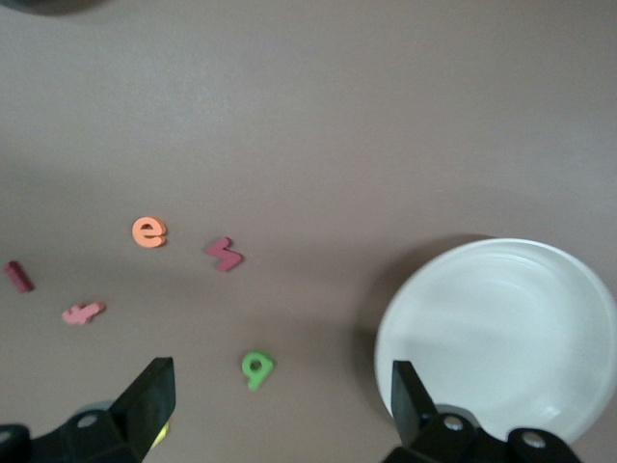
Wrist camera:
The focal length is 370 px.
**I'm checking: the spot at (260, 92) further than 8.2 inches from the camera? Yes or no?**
yes

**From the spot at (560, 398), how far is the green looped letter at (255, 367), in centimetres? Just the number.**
27.0

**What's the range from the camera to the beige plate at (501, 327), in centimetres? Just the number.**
32.1

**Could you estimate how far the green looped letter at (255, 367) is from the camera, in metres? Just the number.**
0.334

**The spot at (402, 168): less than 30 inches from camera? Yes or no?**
yes

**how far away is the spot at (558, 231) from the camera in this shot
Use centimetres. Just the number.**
31.2

